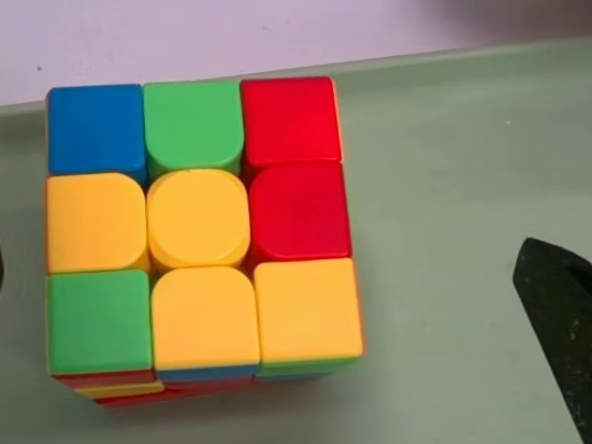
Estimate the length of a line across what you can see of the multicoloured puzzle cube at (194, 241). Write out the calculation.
Actual size ≈ 5.5 cm
Endpoints: (47, 248), (351, 235)
Size in the image = √((351 - 47)² + (248 - 235)²) = 304 px
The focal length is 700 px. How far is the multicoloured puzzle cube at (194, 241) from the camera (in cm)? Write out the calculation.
Depth = focal length × actual size / size in the image = 700 × 5.5 / 304 = 12.7 cm
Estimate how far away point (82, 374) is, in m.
0.120
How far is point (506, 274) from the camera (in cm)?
18.2
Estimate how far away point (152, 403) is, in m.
0.172
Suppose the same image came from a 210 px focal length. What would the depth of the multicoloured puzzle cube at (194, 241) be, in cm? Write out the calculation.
Depth = focal length × actual size / size in the image = 210 × 5.5 / 304 = 3.8 cm
